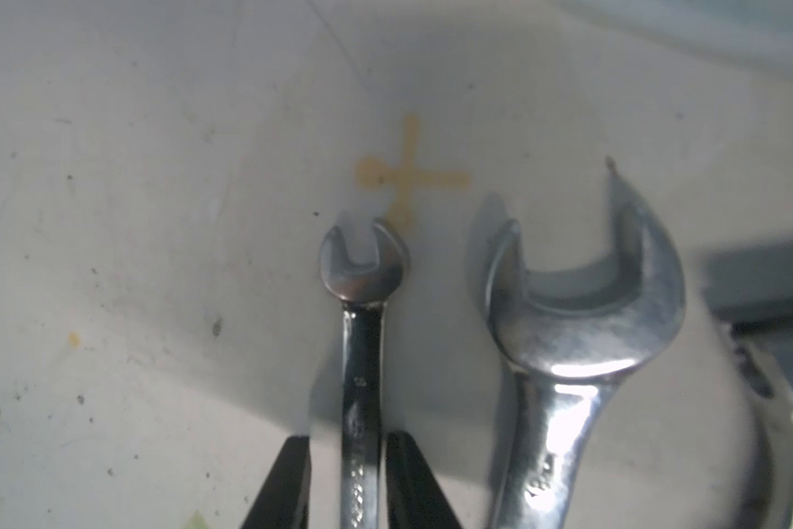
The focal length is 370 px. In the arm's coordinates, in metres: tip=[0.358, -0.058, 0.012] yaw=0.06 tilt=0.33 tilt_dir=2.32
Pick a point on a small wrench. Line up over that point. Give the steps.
Small wrench: pixel (363, 334)
Spot straight below the gripper: (349, 437)
Offset right in the image ≈ 0.004 m
Offset up in the image ≈ 0.027 m
Image right, in the arm's axes = (cos(yaw), sin(yaw)) = (cos(0.06), sin(0.06)) = (0.998, 0.060)
Image up, in the arm's axes = (-sin(yaw), cos(yaw)) = (-0.060, 0.998)
Move = offset right × image right + offset up × image up = 0.004 × (0.998, 0.060) + 0.027 × (-0.060, 0.998) = (0.002, 0.027) m
Target = tip + move = (0.358, -0.058) + (0.002, 0.027) = (0.360, -0.031) m
Distance to move = √(0.002² + 0.027²) = 0.027 m
Lined up before moving (within 0.02 m)? 0.027 ≥ 0.02, so no
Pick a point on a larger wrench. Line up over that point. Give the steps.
Larger wrench: pixel (569, 334)
Spot straight below the gripper: (349, 437)
Offset right in the image ≈ 0.047 m
Offset up in the image ≈ 0.031 m
Image right, in the arm's axes = (cos(yaw), sin(yaw)) = (cos(0.06), sin(0.06)) = (0.998, 0.060)
Image up, in the arm's axes = (-sin(yaw), cos(yaw)) = (-0.060, 0.998)
Move = offset right × image right + offset up × image up = 0.047 × (0.998, 0.060) + 0.031 × (-0.060, 0.998) = (0.045, 0.034) m
Target = tip + move = (0.358, -0.058) + (0.045, 0.034) = (0.403, -0.024) m
Distance to move = √(0.045² + 0.034²) = 0.056 m
Lined up before moving (within 0.02 m)? 0.056 ≥ 0.02, so no
